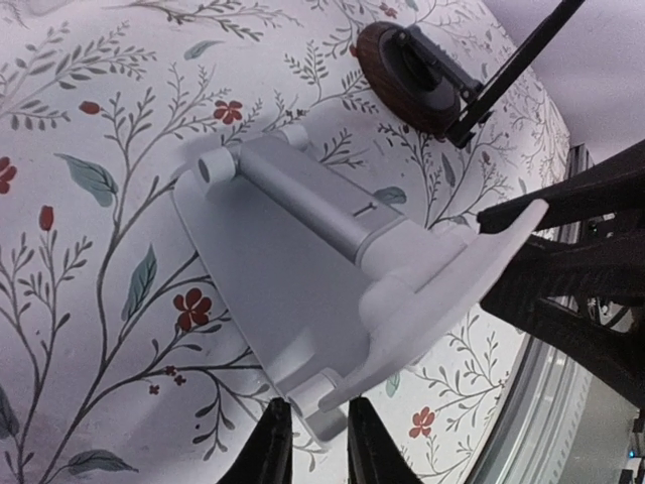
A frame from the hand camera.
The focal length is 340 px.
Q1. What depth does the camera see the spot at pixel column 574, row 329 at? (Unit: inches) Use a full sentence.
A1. The camera sees the spot at pixel column 574, row 329 at a depth of 3.1 inches.

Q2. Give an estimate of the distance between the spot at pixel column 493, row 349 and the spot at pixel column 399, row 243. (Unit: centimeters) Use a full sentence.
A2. The distance separating the spot at pixel column 493, row 349 and the spot at pixel column 399, row 243 is roughly 16.8 centimeters.

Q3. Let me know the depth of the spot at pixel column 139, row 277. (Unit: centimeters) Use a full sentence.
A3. The spot at pixel column 139, row 277 is at a depth of 11.4 centimeters.

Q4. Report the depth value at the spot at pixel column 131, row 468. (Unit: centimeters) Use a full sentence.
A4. From where the picture was taken, the spot at pixel column 131, row 468 is about 9.4 centimeters away.

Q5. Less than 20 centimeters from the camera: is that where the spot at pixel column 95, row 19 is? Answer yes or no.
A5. yes

